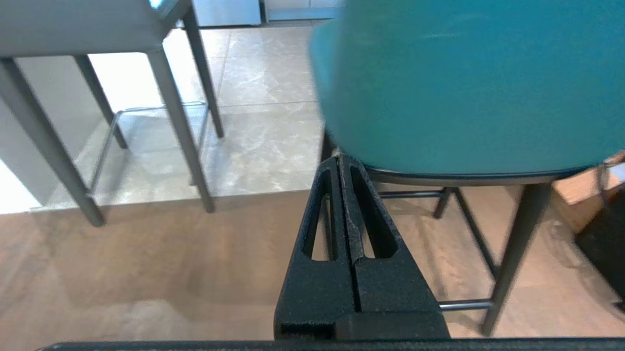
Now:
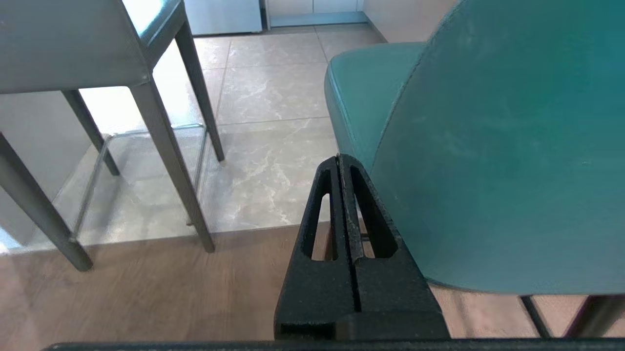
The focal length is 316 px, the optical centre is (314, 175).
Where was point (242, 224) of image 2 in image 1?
[240, 190]
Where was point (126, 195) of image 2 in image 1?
[134, 165]
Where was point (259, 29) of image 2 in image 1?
[257, 22]
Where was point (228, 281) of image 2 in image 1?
[226, 235]
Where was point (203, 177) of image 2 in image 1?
[204, 150]
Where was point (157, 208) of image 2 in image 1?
[162, 176]
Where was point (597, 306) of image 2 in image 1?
[521, 223]
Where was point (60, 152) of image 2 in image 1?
[73, 126]
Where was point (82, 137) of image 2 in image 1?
[93, 113]
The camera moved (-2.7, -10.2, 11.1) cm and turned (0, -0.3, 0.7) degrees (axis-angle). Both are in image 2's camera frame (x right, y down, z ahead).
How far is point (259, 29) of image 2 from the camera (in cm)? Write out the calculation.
Match in image 1: (257, 22)
Lens distortion: small
Without the rotation = (257, 22) rotated by (0, 0.3, -0.7) degrees = (257, 23)
Parallax in y = 23 - 29 = -6 px, too small to triangulate
Depth by eye ~ 222.8 cm
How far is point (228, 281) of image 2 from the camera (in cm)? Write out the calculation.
Match in image 1: (226, 235)
Lens distortion: small
Without the rotation = (226, 235) rotated by (0, 0.3, -0.7) degrees = (229, 236)
Parallax in y = 236 - 281 = -45 px
Pixels from centre = 236 - 175 = 61 px
Depth = (focal length * move down - pixels from centre * move ahead) / parallax = (316 * (-10.2) - 61 * 11.1) / (-45) = (-3223.2 - 677.1) / (-45) = -3900.3 / (-45) = 86.7 cm
